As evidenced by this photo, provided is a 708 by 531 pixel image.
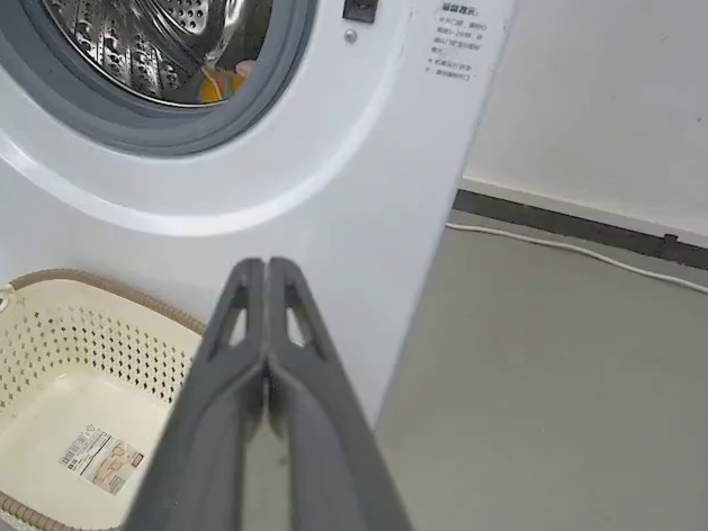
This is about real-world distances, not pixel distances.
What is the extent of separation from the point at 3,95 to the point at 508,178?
801 millimetres

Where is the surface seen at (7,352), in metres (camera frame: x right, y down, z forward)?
(-0.395, 0.102, 0.575)

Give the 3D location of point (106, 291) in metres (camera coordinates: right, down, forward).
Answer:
(-0.280, 0.031, 0.590)

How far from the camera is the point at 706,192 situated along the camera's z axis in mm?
954

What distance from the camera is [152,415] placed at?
637 millimetres

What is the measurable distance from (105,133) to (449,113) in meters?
0.323

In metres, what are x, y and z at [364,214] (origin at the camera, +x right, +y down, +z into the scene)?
(0.007, -0.043, 0.465)

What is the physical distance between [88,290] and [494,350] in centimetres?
55.7

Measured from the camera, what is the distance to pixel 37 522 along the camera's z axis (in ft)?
1.288

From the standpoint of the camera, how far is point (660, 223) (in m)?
0.997

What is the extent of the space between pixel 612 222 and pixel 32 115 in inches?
35.72

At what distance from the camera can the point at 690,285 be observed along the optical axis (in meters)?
0.999

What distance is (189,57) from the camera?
0.827 meters

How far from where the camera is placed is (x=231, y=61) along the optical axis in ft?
2.721

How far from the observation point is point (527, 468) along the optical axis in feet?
2.281

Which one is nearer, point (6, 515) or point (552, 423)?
point (6, 515)

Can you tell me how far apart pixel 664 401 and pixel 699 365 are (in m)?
0.104

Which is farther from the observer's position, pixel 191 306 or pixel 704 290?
pixel 704 290

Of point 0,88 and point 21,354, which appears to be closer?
point 0,88

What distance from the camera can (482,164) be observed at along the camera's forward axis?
1009mm

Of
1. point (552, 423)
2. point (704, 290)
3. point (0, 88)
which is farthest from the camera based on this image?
point (704, 290)

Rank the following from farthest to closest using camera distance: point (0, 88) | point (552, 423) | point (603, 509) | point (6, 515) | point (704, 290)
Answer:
point (704, 290) → point (552, 423) → point (603, 509) → point (0, 88) → point (6, 515)

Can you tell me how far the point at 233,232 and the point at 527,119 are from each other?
0.616 metres
